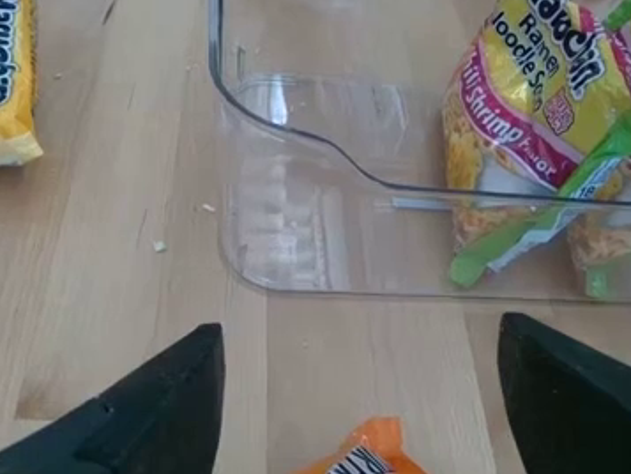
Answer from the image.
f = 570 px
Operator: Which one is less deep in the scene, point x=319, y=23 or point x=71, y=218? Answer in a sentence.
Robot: For point x=319, y=23 versus point x=71, y=218, closer to the camera is point x=71, y=218.
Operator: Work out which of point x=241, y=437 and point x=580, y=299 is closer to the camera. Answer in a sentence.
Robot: In the comparison between point x=241, y=437 and point x=580, y=299, the closer to the camera is point x=241, y=437.
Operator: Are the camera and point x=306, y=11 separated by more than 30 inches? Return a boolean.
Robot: False
